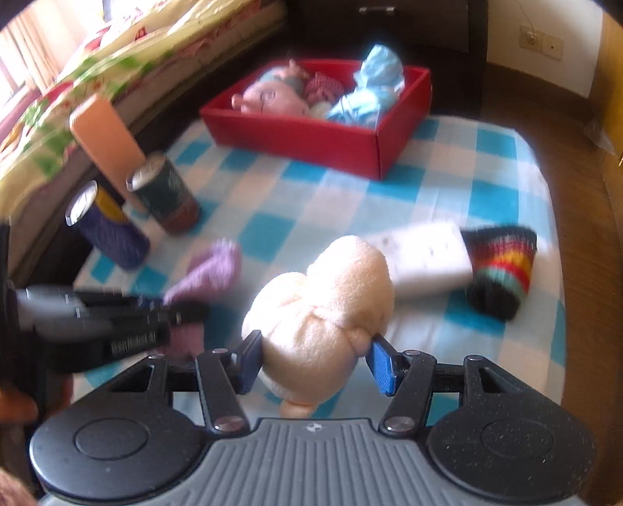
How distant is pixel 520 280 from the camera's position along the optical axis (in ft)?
0.601

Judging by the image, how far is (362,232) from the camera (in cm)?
28.4

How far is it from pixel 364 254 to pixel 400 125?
0.240 meters

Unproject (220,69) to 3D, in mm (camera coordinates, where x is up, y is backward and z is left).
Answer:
(469, -534, 219)

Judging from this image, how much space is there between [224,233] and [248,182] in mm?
84

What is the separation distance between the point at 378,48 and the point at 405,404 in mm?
440

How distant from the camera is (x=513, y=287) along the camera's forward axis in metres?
0.182

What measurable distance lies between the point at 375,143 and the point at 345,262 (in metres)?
0.185

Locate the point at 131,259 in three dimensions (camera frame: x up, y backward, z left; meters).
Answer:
(0.014, -0.310, 0.228)

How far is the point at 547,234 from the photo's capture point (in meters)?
0.229

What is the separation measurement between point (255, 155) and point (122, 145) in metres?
0.190

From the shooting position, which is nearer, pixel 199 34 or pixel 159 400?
pixel 159 400

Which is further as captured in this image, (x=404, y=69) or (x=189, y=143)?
(x=189, y=143)

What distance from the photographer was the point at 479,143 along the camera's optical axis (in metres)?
0.310

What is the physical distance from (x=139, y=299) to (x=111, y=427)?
0.186 metres

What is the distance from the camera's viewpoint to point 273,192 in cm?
34.1

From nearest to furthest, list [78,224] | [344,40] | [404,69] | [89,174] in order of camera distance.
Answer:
[78,224]
[404,69]
[89,174]
[344,40]

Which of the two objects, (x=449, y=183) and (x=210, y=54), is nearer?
(x=449, y=183)

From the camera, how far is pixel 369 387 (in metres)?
0.212

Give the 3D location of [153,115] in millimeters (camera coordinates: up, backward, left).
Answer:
(311, -456, 321)

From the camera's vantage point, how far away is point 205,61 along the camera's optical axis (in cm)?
49.3

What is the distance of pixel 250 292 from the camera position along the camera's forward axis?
27.8 centimetres

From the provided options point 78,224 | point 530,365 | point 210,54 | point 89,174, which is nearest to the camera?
point 530,365
